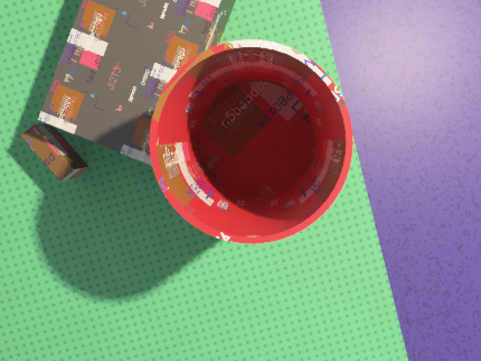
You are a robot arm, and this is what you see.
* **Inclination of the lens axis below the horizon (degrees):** 84
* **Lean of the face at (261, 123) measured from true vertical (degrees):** 90
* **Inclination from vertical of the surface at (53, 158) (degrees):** 89
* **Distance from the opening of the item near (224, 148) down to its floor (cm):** 22.0
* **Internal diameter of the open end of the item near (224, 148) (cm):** 12.9
